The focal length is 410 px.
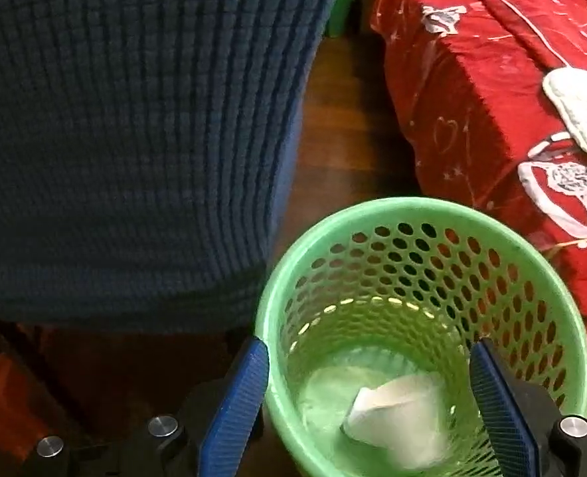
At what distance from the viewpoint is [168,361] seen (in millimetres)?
723

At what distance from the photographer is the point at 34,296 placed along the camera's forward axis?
0.287m

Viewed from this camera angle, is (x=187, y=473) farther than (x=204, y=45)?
No

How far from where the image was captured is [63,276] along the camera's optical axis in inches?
10.61

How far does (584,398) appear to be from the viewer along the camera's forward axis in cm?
24.0

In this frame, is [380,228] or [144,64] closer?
[144,64]

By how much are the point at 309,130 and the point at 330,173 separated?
189mm

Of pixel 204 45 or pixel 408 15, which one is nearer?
pixel 204 45

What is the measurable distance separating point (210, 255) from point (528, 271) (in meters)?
0.268

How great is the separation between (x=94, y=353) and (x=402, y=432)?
600mm

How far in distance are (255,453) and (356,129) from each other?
921 millimetres

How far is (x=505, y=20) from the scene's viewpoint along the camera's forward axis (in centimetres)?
66.4

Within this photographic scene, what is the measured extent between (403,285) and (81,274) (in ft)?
1.026

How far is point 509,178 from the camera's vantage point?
1.472 feet

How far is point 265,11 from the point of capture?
0.439ft

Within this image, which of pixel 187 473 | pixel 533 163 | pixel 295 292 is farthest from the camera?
pixel 533 163

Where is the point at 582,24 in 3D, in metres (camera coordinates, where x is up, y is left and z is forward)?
(0.570, -0.715, 0.756)

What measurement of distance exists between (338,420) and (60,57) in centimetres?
44.2

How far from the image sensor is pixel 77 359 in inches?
27.55

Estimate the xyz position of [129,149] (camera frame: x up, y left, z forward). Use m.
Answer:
(0.042, 0.080, 0.183)

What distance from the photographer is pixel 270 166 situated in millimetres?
214

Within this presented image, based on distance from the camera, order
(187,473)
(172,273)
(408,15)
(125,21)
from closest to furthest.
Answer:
(187,473) < (125,21) < (172,273) < (408,15)

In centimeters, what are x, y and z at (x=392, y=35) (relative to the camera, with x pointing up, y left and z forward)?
(55.4, -24.8, 99.5)
